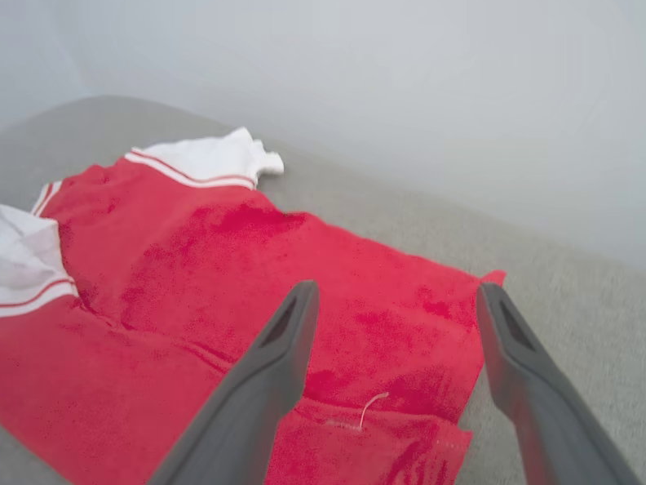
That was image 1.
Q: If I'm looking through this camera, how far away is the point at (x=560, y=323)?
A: around 257 millimeters
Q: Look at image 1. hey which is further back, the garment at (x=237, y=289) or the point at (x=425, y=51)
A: the point at (x=425, y=51)
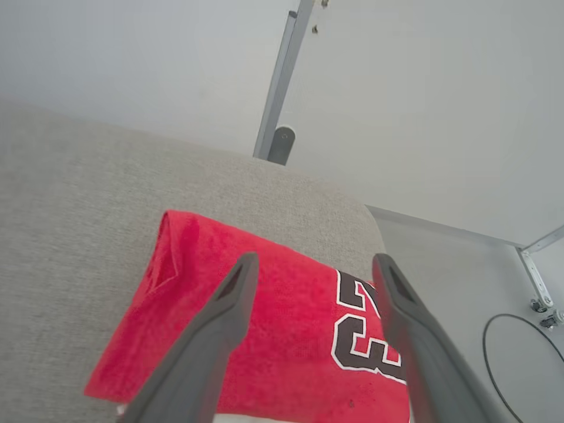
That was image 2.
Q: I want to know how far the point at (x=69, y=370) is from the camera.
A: around 176 millimeters
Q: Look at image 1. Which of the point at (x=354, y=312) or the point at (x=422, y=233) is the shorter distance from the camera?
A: the point at (x=354, y=312)
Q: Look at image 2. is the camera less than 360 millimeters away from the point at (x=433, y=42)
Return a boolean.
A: false
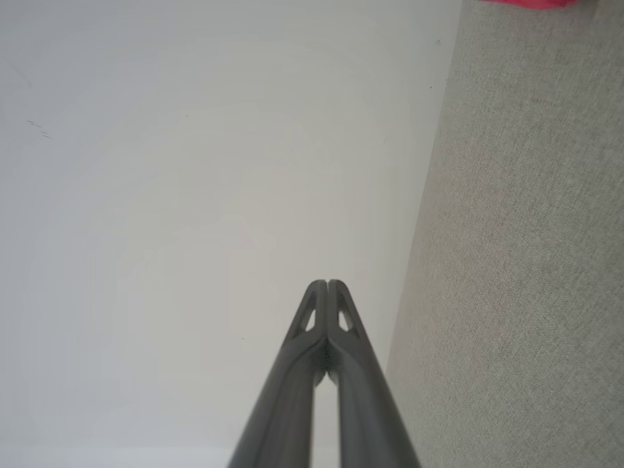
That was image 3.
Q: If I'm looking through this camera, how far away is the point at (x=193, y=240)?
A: around 581 millimeters
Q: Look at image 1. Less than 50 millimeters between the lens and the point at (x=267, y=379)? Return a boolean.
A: false
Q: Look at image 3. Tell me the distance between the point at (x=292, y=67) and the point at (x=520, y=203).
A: around 437 millimeters
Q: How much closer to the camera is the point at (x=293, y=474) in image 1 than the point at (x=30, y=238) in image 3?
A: 362 millimeters
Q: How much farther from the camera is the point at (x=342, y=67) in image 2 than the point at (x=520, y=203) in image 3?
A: 318 millimeters
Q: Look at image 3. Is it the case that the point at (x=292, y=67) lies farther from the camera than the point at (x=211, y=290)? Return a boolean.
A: false
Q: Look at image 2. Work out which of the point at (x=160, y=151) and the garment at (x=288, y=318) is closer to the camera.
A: the garment at (x=288, y=318)
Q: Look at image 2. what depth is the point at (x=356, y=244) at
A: around 330 millimeters
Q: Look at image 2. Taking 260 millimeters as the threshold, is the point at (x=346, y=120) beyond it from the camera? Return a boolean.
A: true
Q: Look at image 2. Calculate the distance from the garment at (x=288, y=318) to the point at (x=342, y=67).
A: around 448 millimeters
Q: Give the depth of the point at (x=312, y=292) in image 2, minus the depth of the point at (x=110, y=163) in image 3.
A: -321 millimeters
